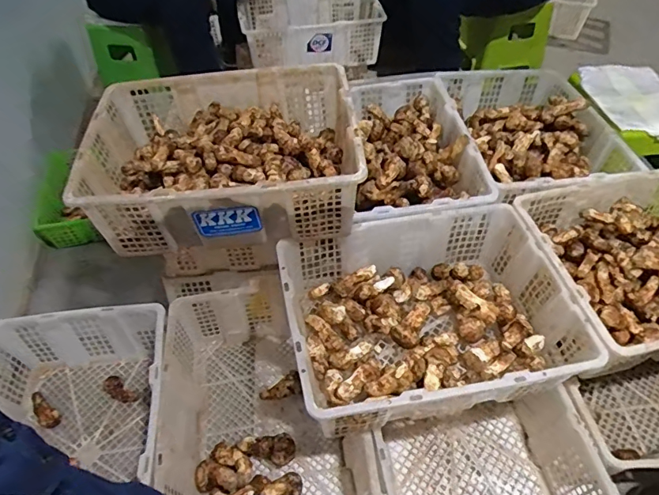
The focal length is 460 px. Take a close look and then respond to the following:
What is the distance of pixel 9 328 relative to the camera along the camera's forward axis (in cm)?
96.3

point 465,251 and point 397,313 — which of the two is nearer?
point 397,313

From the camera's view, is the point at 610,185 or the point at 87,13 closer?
the point at 610,185

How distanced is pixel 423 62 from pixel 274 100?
0.933m

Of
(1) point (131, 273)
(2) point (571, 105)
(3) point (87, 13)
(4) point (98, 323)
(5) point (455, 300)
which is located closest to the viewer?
(5) point (455, 300)

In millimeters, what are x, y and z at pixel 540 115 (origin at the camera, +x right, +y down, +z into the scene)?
(544, -342, 1200)

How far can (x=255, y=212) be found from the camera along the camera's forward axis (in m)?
0.790

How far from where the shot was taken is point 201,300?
39.42 inches

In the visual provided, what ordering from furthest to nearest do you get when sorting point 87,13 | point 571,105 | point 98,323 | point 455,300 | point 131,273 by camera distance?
point 87,13
point 131,273
point 571,105
point 98,323
point 455,300

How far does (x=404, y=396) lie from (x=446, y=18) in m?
1.397

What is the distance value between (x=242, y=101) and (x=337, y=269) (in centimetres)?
42.6

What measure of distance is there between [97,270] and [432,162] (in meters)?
0.962

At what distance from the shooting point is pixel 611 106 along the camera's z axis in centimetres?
125.3

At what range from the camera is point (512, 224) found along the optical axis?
3.139 feet

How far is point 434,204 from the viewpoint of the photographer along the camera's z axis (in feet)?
3.029

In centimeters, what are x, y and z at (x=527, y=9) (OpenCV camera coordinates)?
(72.0, -86.7, 169.1)

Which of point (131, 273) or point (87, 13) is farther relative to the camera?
point (87, 13)

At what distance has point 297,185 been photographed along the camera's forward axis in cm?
74.6

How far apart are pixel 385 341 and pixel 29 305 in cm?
96.0

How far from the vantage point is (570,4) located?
83.07 inches

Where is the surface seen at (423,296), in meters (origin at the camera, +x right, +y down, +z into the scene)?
(0.193, 0.099, 0.948)

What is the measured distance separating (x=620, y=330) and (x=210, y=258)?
811 millimetres

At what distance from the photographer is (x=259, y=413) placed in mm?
983
